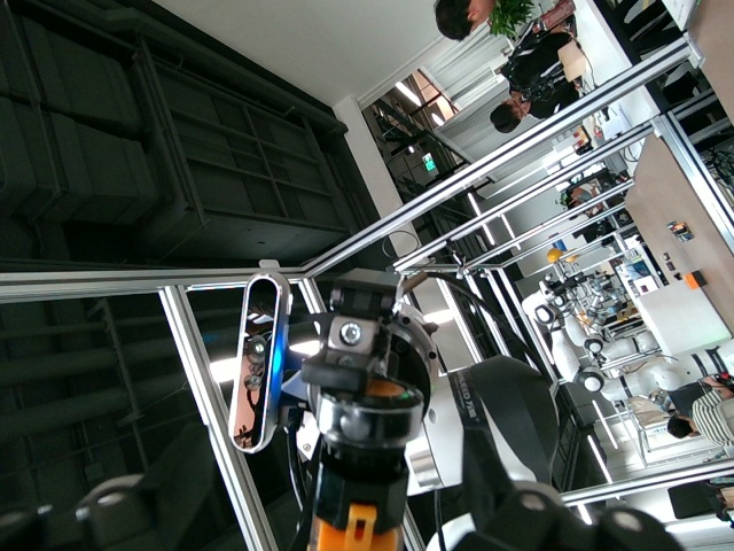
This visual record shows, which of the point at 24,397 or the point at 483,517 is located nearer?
the point at 483,517

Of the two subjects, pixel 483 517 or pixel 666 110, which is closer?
pixel 483 517

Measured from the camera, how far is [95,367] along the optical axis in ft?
8.478

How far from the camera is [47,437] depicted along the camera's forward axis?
232.3cm

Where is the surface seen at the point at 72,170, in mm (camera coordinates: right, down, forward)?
(-1875, -674, 2774)

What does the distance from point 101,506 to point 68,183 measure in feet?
10.605

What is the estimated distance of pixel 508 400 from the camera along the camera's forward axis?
35.1cm

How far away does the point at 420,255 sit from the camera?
2.052 metres

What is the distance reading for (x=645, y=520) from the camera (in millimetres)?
95

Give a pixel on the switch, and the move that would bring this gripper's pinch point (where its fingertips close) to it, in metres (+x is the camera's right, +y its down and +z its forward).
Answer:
(367, 459), offset (0.010, -0.001, -0.021)

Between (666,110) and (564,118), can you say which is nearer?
(564,118)

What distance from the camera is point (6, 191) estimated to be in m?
2.481

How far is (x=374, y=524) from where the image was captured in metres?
0.138

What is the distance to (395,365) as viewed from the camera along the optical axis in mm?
265

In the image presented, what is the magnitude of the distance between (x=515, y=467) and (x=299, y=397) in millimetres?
178

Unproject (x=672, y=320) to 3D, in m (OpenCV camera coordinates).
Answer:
(1.489, 0.214, 2.163)

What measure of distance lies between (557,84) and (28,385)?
3.421 m

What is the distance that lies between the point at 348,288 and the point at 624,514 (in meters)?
0.105
